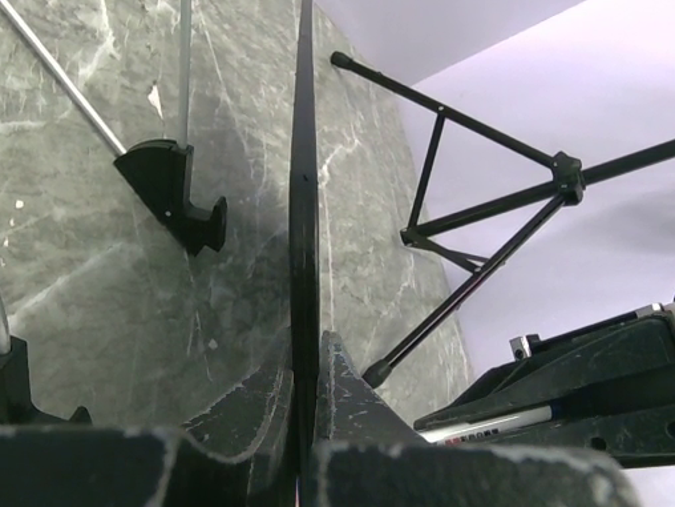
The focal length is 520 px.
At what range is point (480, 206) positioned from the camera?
60.8 centimetres

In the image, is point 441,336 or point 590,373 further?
point 441,336

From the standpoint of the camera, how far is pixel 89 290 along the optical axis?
245mm

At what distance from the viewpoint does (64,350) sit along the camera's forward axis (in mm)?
223

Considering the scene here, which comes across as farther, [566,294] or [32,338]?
[566,294]

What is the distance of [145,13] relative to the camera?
36.0 centimetres

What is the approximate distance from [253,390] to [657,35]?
0.921 metres

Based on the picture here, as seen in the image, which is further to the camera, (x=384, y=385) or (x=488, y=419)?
(x=384, y=385)

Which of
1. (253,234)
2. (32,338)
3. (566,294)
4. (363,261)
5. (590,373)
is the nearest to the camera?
(32,338)

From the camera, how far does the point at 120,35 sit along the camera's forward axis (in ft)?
1.078

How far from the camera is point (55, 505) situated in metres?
0.031

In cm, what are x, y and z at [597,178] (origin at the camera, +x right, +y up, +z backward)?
(28.2, 8.1, -56.6)

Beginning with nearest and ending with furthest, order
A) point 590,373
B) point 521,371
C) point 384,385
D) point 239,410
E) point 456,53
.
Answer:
point 239,410, point 590,373, point 521,371, point 384,385, point 456,53

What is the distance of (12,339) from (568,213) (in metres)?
0.804

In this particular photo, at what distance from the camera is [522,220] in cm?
84.4

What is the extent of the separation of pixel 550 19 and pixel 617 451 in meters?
0.823

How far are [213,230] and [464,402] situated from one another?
17.3 cm

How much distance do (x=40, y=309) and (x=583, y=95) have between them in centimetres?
84.0

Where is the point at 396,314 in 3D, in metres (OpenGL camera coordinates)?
(0.068, -0.070, -0.593)

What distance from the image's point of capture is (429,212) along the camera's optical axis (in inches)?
36.09

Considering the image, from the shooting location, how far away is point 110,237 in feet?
0.877

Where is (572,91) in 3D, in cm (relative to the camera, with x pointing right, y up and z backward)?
(37.2, 25.7, -83.5)

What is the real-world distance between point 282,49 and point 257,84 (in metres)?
0.100
